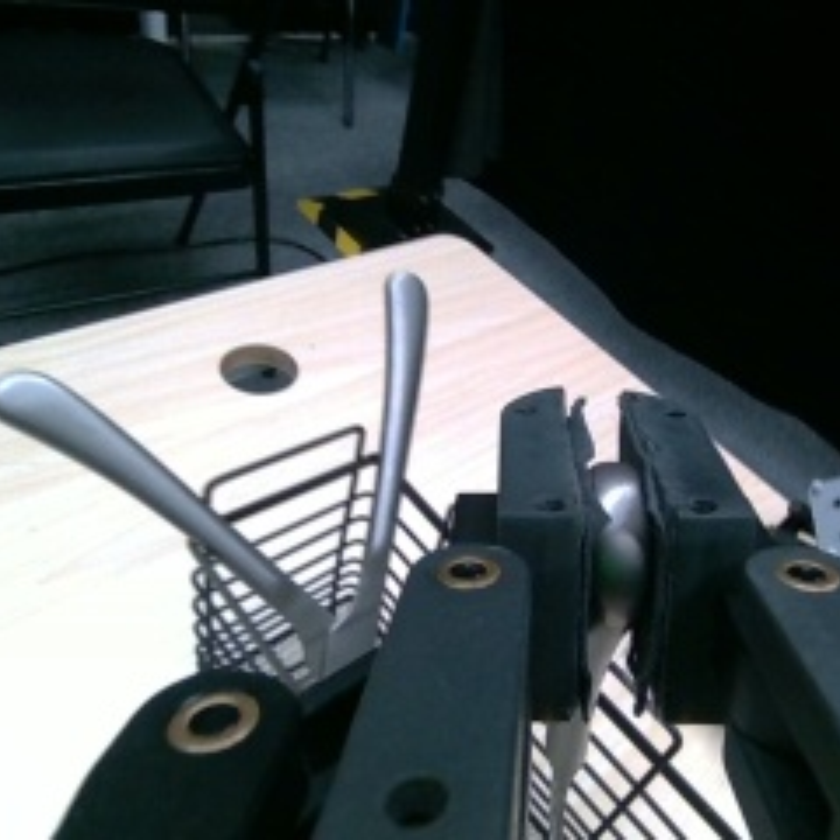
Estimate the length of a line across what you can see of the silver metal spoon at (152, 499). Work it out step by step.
Real size ≈ 13.3 cm
Edges: (1, 375), (323, 640)
Apparent size = √((323 − 1)² + (640 − 375)²) = 417 px
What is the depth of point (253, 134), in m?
1.144
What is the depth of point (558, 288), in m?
1.579
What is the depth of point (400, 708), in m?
0.055
